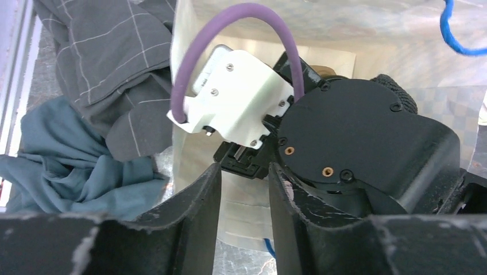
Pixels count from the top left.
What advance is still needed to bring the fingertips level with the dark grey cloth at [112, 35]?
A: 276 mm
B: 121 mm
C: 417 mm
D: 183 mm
A: 276 mm
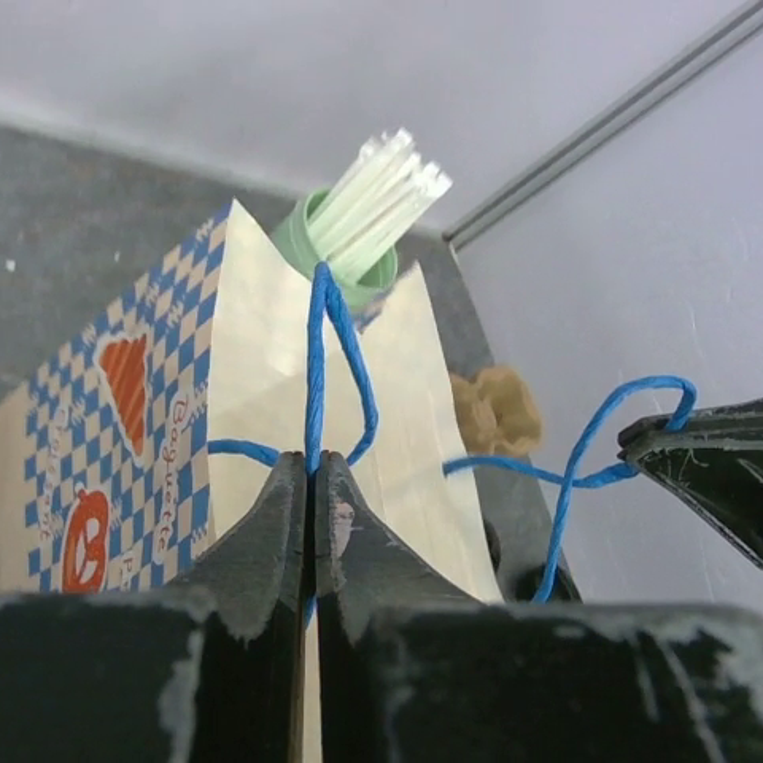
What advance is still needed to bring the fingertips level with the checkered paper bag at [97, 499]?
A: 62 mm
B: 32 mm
A: 62 mm
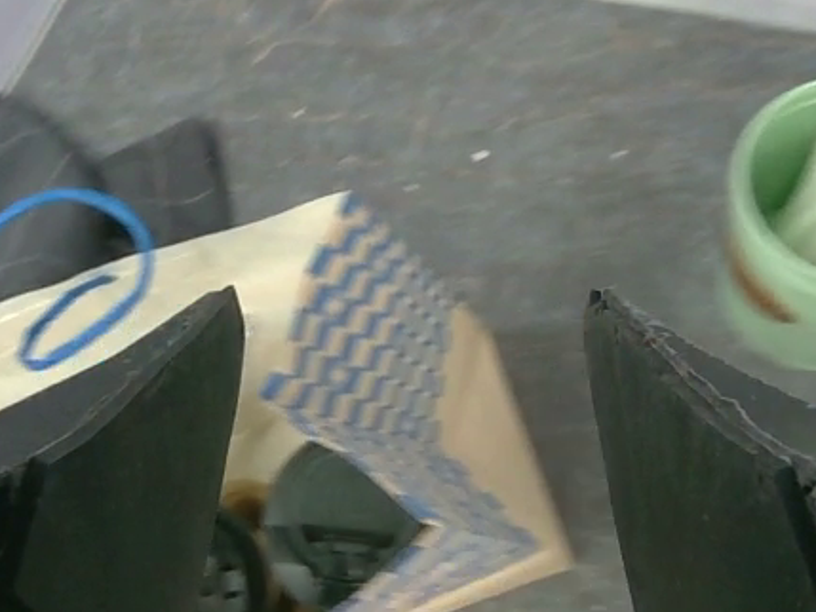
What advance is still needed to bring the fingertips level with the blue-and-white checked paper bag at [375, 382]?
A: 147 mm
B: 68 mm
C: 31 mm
B: 68 mm
